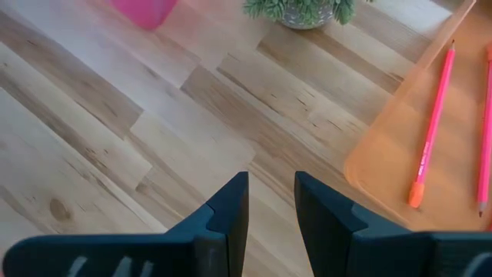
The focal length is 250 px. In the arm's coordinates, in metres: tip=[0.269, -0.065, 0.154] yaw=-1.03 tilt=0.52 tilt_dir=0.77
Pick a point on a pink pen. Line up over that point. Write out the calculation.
Pink pen: at (416, 196)
Spot straight below the gripper: (280, 177)
Error right in the image ≈ 0.138 m
Error up in the image ≈ -0.020 m
Image right, in the arm's axes = (cos(yaw), sin(yaw)) = (cos(-1.03), sin(-1.03)) = (0.515, -0.857)
Image up, in the arm's axes = (-sin(yaw), cos(yaw)) = (0.857, 0.515)
Move = error right × image right + error up × image up = 0.138 × (0.515, -0.857) + (-0.020) × (0.857, 0.515) = (0.054, -0.129) m
Goal = tip + move = (0.269, -0.065) + (0.054, -0.129) = (0.323, -0.194) m
Distance to move = √(0.054² + (-0.129)²) = 0.140 m
Already lined up (within 0.02 m)? 0.140 ≥ 0.02, so no
